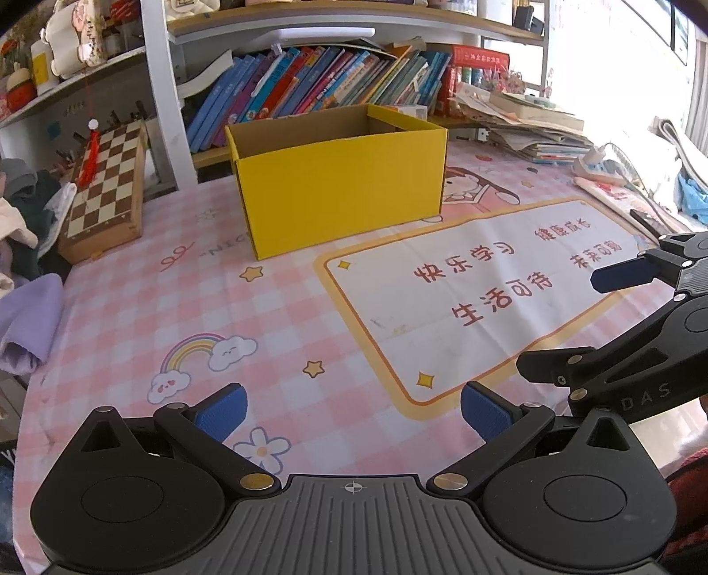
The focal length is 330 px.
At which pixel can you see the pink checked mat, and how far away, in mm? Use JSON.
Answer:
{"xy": [132, 309], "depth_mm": 302}

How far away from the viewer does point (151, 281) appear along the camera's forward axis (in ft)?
1.10

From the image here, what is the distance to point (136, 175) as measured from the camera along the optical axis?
0.42 m

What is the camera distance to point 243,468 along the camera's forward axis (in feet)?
0.21

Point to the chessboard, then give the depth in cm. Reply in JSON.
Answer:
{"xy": [106, 190], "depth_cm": 39.1}

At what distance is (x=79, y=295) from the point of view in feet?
1.07

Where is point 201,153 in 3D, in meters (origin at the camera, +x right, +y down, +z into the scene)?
(-0.316, -0.312, 0.577)

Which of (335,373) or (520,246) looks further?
(520,246)

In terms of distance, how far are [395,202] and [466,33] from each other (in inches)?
35.80

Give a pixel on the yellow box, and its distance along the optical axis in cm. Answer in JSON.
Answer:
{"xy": [341, 186], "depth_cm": 32.9}

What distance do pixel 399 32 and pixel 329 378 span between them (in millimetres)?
914

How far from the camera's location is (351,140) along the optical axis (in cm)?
29.8

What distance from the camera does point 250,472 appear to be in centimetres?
6.3

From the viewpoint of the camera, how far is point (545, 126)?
53.1 centimetres

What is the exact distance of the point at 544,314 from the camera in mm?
278

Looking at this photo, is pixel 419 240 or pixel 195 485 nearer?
pixel 195 485

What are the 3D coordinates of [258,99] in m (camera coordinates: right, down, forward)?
(-0.198, -0.422, 0.561)

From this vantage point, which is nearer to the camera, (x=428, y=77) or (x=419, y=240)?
(x=419, y=240)

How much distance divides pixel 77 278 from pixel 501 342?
538 mm

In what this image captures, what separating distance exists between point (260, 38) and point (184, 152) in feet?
0.83
